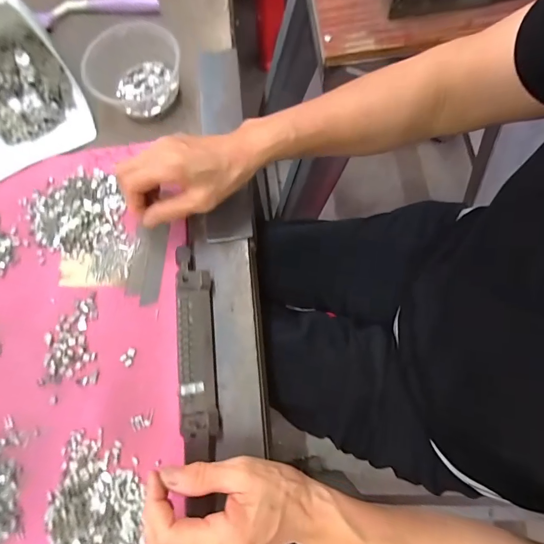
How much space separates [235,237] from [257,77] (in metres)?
1.096

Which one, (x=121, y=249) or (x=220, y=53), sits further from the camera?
(x=220, y=53)

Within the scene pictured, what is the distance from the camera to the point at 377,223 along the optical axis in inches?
19.87

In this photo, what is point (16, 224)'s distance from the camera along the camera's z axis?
0.380 metres

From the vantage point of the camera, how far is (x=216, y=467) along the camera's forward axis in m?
0.261

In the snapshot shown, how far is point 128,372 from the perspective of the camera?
1.093ft

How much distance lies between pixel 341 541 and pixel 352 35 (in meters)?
0.566

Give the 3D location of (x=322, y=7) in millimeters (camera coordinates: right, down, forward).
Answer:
(71, -373, 496)

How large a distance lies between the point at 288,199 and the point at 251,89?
0.588 m

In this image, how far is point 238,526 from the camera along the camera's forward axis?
0.770 ft

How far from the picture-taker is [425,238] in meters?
0.444

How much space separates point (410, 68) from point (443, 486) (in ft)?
1.558

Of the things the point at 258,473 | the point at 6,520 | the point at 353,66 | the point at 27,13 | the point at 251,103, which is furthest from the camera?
the point at 251,103

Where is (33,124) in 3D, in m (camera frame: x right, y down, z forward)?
(-0.276, -0.171, 0.408)

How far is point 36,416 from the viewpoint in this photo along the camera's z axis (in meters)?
0.329

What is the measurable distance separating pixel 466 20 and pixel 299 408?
56.1 centimetres

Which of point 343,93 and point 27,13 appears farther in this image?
point 27,13

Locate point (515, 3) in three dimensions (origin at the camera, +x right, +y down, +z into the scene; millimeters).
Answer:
(328, -361, 475)

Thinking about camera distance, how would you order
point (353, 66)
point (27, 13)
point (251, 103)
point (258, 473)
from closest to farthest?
point (258, 473), point (27, 13), point (353, 66), point (251, 103)

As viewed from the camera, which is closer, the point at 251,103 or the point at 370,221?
the point at 370,221

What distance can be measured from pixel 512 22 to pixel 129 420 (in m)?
0.466

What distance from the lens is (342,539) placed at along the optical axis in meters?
0.261

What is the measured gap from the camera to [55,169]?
1.300ft
